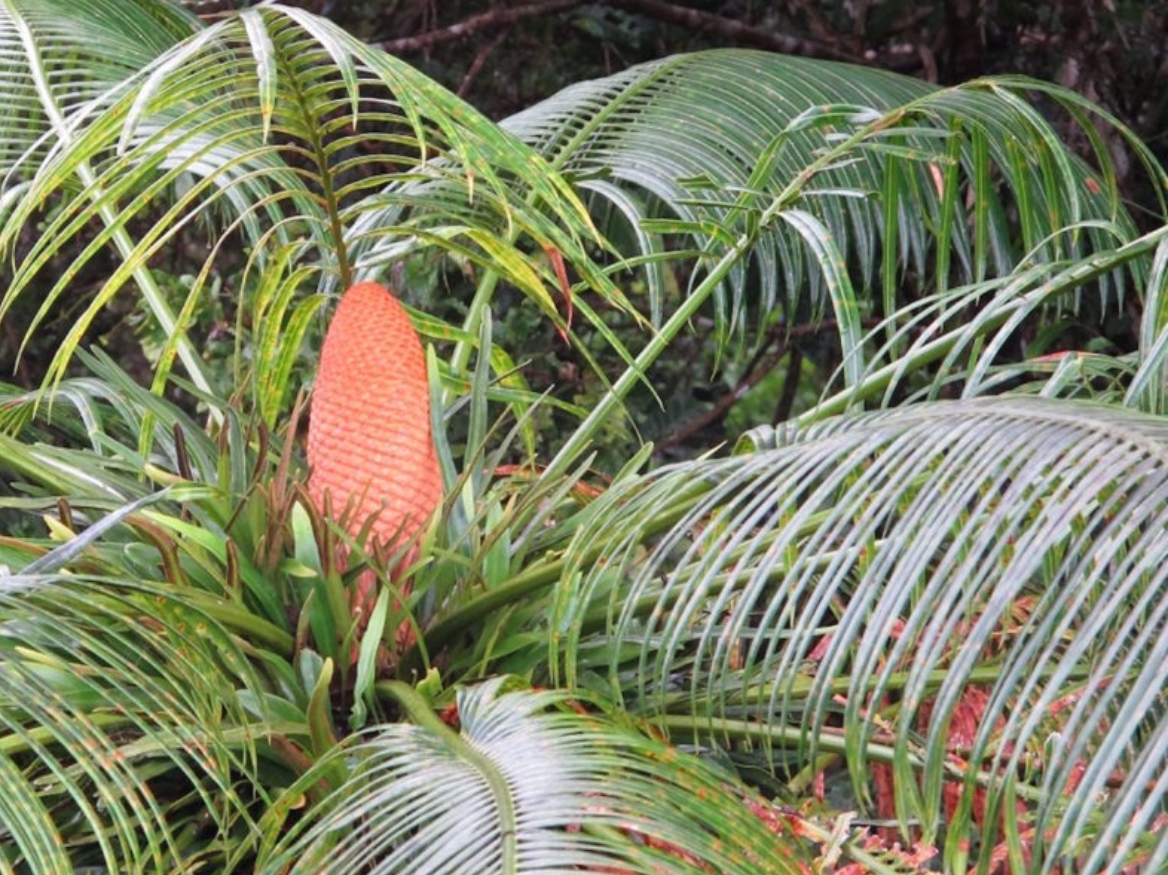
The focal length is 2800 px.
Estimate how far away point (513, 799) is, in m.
2.81
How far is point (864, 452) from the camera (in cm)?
287.8
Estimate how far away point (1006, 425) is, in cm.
282.7
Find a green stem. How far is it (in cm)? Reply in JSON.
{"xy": [107, 211], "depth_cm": 378.4}
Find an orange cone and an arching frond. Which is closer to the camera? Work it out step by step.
Orange cone: pixel (373, 431), depth: about 335.2 cm
Arching frond: pixel (829, 179), depth: about 405.5 cm
Comparison: 335.2 < 405.5
Answer: orange cone
